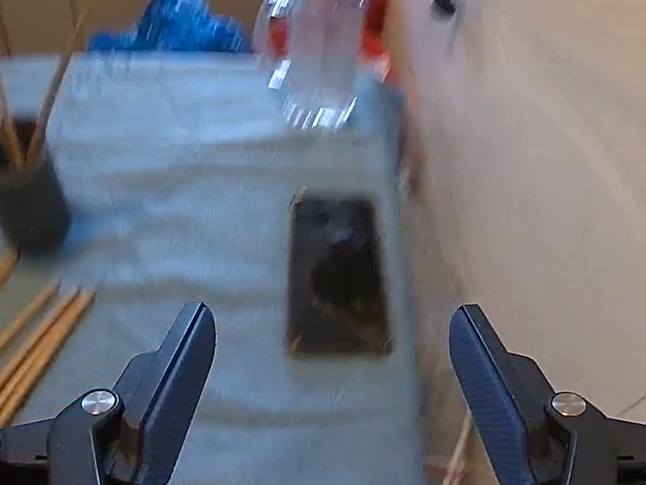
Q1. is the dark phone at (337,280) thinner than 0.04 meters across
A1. no

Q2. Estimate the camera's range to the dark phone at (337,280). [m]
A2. 0.365 meters from the camera.

